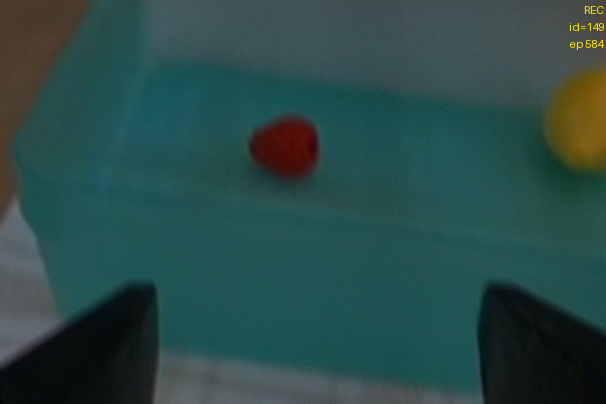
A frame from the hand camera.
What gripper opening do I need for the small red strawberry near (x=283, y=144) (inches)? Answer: 1.1 inches
